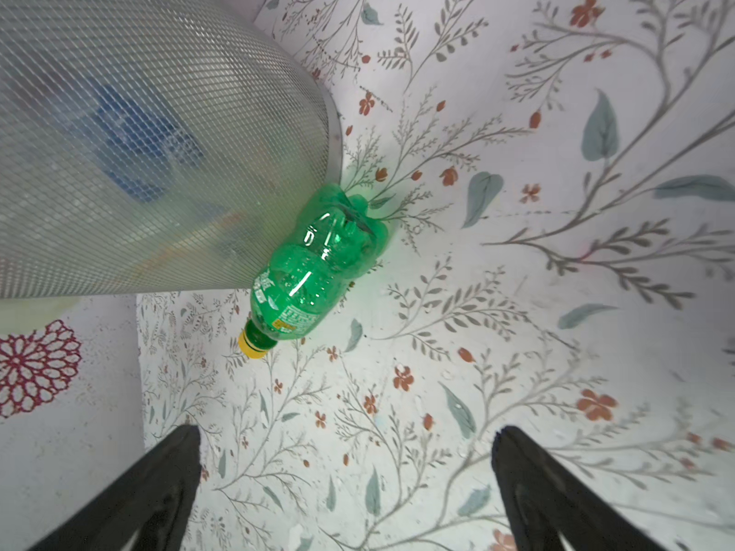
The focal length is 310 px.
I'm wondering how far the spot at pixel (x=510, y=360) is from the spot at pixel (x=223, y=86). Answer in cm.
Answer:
They're about 22.4 centimeters apart.
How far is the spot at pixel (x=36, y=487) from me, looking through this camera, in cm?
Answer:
Around 46.9 centimeters.
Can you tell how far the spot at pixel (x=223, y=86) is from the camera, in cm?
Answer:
Depth: 17.8 centimeters.
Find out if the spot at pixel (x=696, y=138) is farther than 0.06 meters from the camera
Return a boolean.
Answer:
true
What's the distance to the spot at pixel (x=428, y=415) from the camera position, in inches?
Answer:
It's about 8.1 inches away.
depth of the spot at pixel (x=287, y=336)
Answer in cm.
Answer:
The camera is 24.1 centimeters from the spot at pixel (x=287, y=336).
